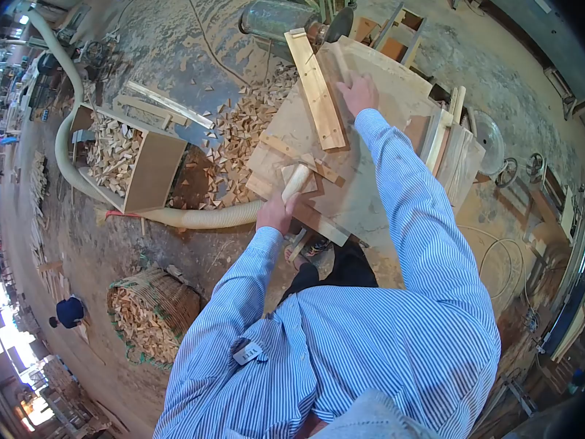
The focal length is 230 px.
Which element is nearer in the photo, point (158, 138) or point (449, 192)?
point (449, 192)

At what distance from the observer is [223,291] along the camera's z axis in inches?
16.60

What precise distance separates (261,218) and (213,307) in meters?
0.269

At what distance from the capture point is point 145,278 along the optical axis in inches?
51.36

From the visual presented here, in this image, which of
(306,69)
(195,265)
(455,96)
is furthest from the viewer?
(195,265)

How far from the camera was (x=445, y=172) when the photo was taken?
0.452m

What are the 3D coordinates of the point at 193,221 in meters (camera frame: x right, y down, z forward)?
(-0.716, 0.017, 1.532)

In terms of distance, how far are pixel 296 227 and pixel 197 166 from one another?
1.046 meters

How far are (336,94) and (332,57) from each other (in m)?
0.136

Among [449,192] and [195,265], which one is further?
[195,265]

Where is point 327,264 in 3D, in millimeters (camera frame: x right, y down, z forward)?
(239, 307, 1522)

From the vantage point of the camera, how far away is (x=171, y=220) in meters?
1.629

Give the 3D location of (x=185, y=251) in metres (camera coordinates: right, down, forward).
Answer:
(-0.847, 0.258, 1.644)

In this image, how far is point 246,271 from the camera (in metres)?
0.461

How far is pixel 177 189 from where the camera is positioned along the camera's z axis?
1615 millimetres

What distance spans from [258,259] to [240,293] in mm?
92

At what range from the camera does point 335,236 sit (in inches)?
25.38

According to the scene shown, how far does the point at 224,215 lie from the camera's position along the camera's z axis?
1.487 metres

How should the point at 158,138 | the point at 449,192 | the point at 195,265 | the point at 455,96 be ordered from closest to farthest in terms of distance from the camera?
the point at 449,192 < the point at 455,96 < the point at 158,138 < the point at 195,265

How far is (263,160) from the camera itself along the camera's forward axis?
0.620 m

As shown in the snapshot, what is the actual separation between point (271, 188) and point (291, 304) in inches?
13.27

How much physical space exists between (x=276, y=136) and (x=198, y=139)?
118.2cm
